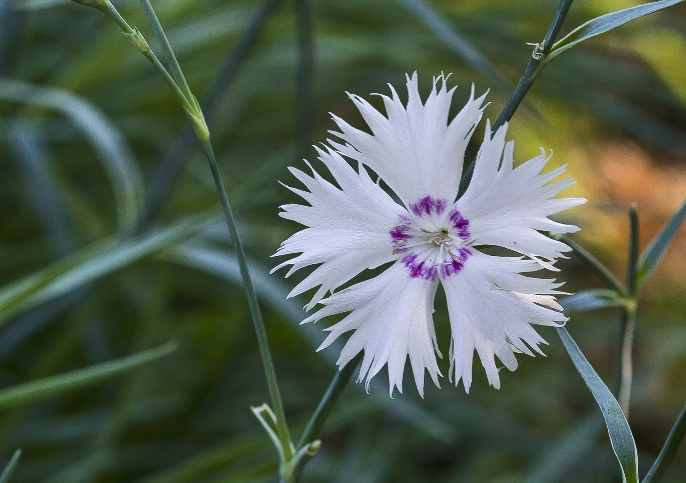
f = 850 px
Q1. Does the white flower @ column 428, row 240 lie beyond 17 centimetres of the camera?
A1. nope

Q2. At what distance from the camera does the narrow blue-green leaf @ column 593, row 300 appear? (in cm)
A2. 10.0 centimetres

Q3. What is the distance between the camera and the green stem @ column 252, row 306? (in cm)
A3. 8.6 centimetres

